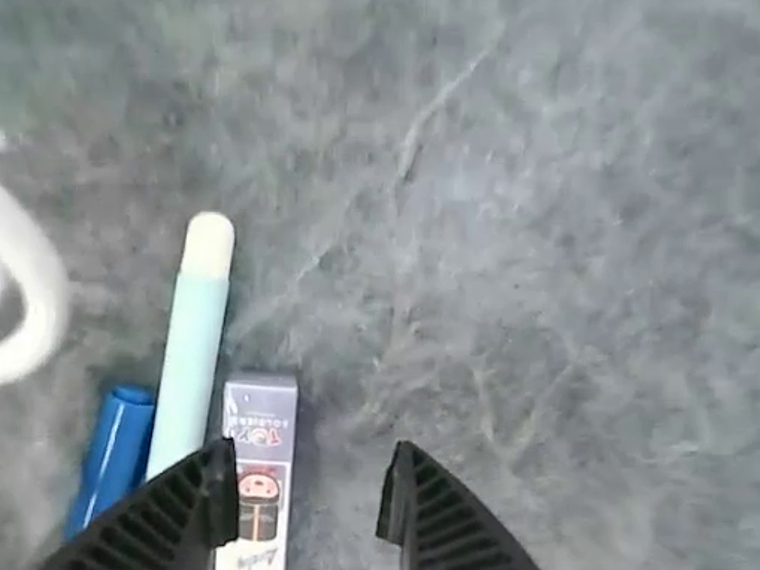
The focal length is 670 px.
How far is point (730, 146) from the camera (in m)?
0.154
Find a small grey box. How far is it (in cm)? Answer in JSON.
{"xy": [256, 555], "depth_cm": 15.2}
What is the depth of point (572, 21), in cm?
15.2
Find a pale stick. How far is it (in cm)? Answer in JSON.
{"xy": [194, 339], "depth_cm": 15.2}
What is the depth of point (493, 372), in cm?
16.1
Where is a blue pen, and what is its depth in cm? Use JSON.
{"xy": [111, 451], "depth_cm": 15.7}
